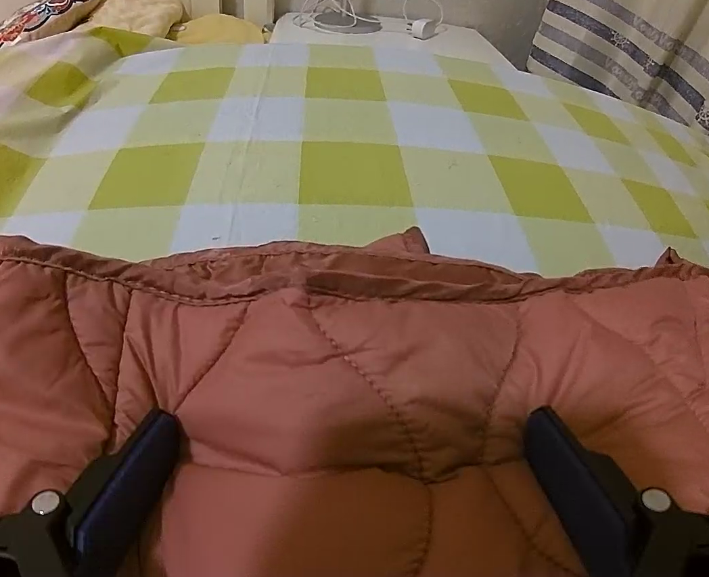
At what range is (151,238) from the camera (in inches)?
7.06

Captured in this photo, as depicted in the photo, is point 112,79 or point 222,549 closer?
point 222,549

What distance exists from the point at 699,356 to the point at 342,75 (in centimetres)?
29.5

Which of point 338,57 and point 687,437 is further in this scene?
point 338,57

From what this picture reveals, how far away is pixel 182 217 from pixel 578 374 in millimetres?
179

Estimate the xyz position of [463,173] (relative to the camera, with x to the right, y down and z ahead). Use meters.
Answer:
(0.063, -0.066, 0.230)

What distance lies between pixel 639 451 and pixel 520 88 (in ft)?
1.100

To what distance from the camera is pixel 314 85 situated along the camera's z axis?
0.917 feet

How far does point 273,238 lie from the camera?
185mm

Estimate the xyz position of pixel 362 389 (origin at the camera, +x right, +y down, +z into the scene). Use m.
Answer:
(0.002, 0.024, 0.099)

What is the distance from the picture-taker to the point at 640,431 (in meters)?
0.097

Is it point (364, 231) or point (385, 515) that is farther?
point (364, 231)

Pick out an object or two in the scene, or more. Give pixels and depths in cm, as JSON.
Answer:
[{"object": "white nightstand", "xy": [387, 31], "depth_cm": 80.7}, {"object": "green-and-white checked cover", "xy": [353, 150], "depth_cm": 23.2}, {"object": "rust-red quilted jacket", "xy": [326, 380], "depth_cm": 9.9}]

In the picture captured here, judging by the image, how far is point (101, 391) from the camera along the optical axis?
0.335ft

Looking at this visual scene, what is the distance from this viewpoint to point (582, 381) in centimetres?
10.8

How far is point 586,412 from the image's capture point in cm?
10.5

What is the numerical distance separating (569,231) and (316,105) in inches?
6.99

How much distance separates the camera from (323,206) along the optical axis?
0.658 ft
